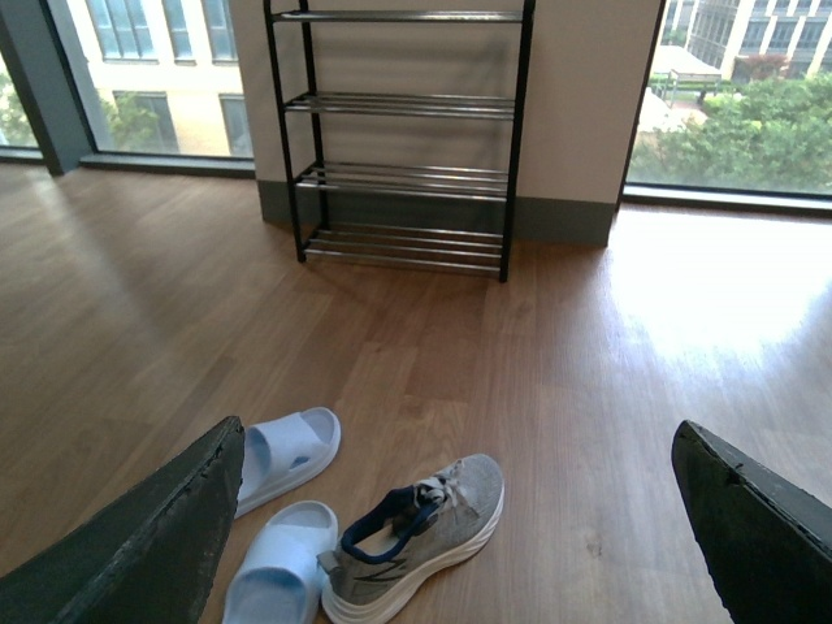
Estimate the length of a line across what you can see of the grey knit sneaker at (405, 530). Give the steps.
True span ≈ 9.4 cm
Opposite edges: (382, 500), (436, 570)
Span in pixels = √((436 − 382)² + (570 − 500)²) = 88 px
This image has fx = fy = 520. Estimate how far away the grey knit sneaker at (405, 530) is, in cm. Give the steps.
Depth = focal length × true span / span in pixels = 520 × 9.4 / 88 = 55.5 cm
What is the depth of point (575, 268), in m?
1.235
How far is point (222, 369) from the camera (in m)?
0.897
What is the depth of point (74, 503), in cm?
67.5
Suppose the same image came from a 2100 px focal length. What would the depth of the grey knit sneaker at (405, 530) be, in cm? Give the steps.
Depth = focal length × true span / span in pixels = 2100 × 9.4 / 88 = 224.3 cm
